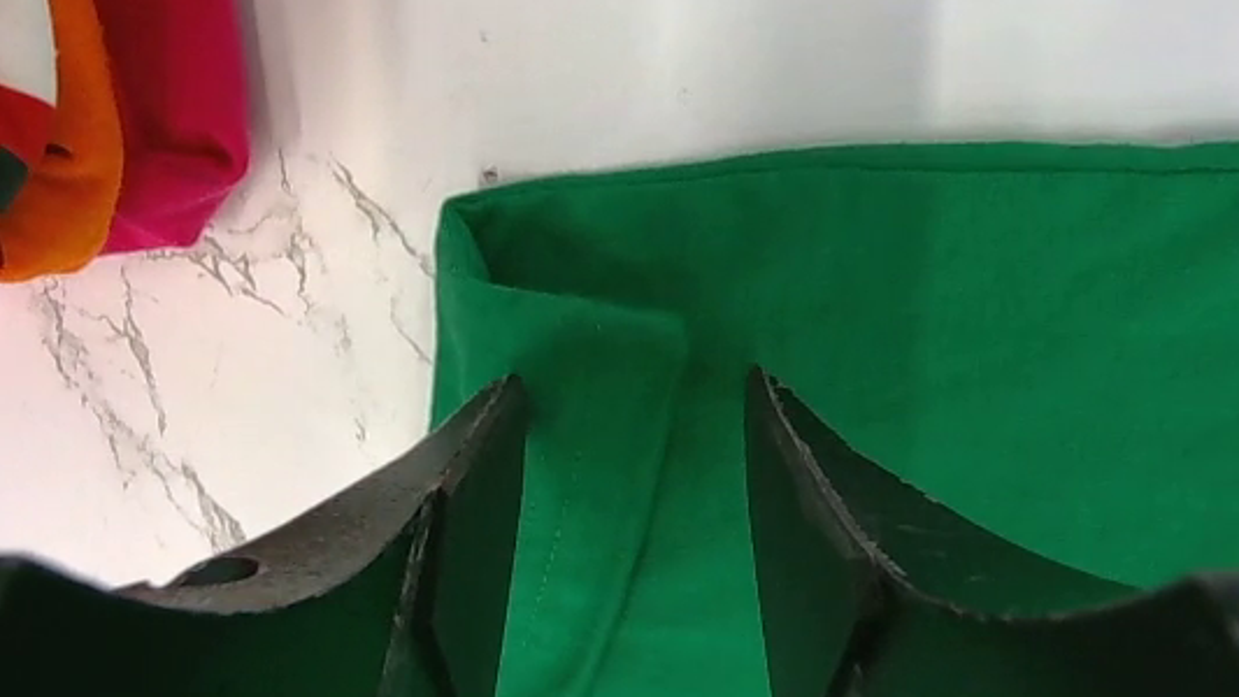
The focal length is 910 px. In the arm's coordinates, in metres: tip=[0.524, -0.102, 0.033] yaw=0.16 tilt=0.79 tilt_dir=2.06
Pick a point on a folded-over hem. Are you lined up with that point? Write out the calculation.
Folded-over hem: pixel (582, 398)
Spot straight below the gripper: (648, 387)
Offset right in the picture ≈ -0.011 m
Offset up in the picture ≈ -0.002 m
Picture right, in the arm's axes = (cos(yaw), sin(yaw)) = (cos(0.16), sin(0.16)) = (0.987, 0.159)
Picture up, in the arm's axes = (-sin(yaw), cos(yaw)) = (-0.159, 0.987)
Move = offset right × picture right + offset up × picture up = -0.011 × (0.987, 0.159) + (-0.002) × (-0.159, 0.987) = (-0.011, -0.004) m
Target = tip + move = (0.524, -0.102) + (-0.011, -0.004) = (0.513, -0.106) m
Distance to move = √((-0.011)² + (-0.004)²) = 0.012 m
Lined up (within 0.02 m)? 0.012 < 0.02, so yes
